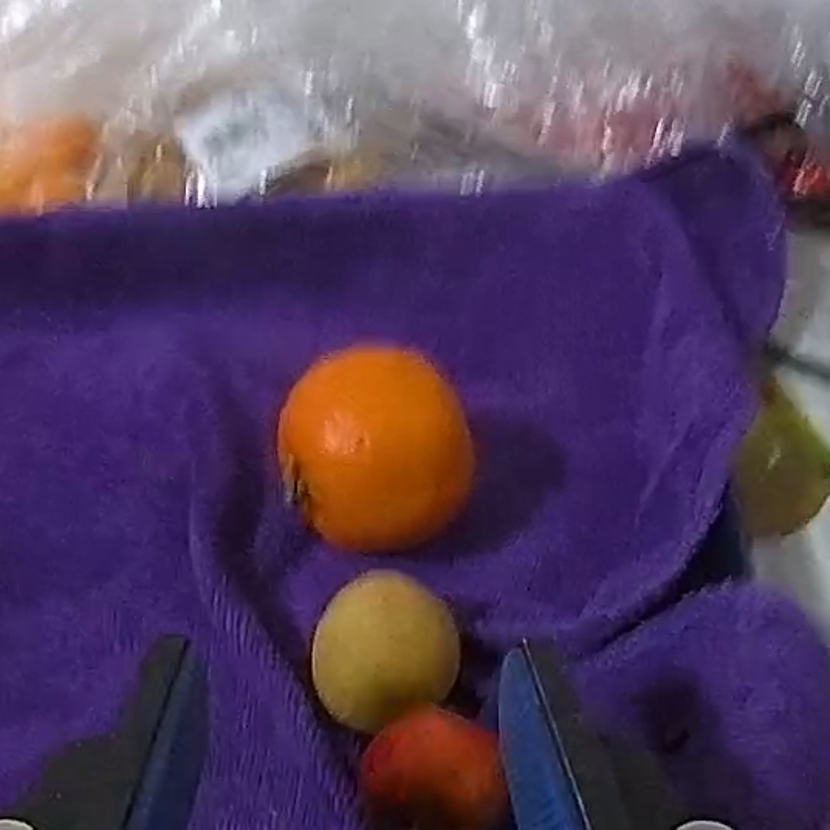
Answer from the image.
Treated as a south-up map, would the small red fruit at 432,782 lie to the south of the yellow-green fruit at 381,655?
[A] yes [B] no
B
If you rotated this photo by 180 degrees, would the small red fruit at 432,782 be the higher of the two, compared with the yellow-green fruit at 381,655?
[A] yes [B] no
A
